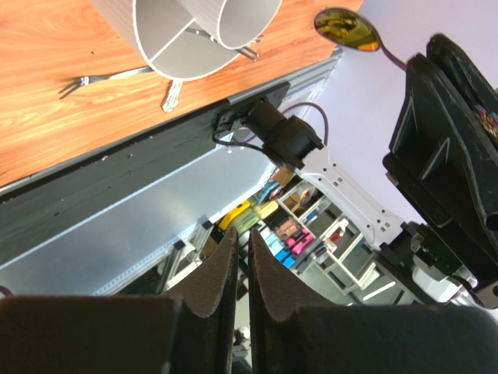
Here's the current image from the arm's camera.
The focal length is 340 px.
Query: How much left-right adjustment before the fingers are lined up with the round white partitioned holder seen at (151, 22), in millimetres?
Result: left 62 mm
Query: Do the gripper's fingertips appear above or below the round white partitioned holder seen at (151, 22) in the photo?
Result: below
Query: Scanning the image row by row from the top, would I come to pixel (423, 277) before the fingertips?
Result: no
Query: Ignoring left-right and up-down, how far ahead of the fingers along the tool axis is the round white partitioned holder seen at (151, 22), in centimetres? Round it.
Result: 14 cm
